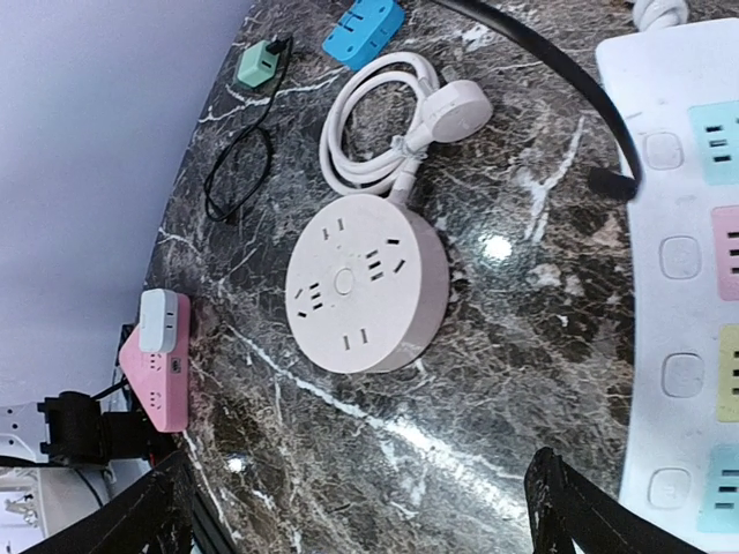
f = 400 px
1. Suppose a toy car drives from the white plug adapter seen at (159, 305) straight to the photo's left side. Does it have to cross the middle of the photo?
no
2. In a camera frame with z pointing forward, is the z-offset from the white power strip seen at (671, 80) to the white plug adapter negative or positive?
positive
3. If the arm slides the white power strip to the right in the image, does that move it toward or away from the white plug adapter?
away from
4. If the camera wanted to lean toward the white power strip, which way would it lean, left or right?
right
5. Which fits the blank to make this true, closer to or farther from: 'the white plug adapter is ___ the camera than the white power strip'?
farther from
